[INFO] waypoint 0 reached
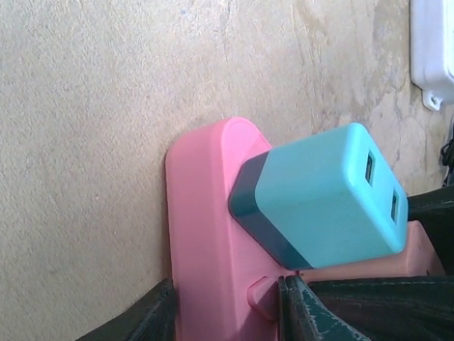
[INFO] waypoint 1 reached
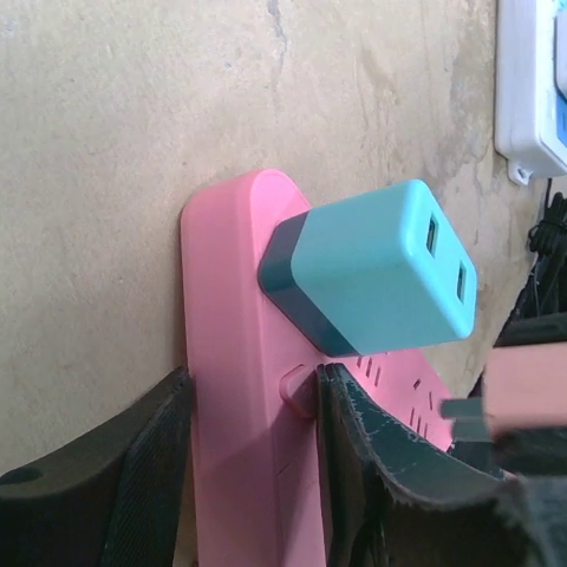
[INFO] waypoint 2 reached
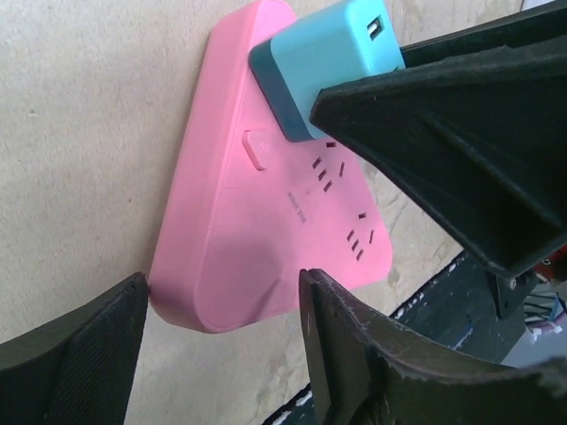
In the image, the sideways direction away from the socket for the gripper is left.
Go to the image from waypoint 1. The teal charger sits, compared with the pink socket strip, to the right in the photo.
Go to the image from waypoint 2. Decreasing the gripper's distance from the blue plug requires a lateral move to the right.
